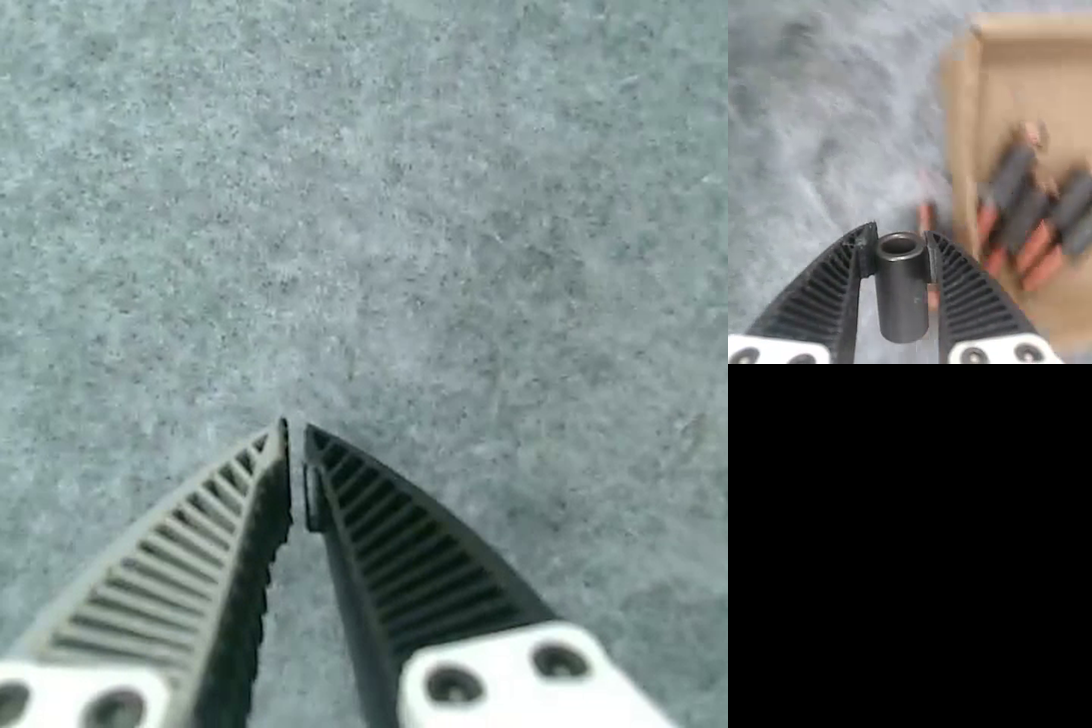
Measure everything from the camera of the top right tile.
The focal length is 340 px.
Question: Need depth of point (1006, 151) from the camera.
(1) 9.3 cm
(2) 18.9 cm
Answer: (2)

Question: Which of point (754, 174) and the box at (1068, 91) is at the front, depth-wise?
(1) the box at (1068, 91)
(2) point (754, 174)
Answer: (2)

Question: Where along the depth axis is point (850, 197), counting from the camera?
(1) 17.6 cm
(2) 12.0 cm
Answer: (1)

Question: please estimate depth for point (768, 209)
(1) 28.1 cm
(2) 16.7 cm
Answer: (2)

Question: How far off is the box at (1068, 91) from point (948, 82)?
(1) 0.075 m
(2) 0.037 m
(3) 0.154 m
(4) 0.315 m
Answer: (1)

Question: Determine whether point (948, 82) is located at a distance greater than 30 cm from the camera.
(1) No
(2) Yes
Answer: (1)

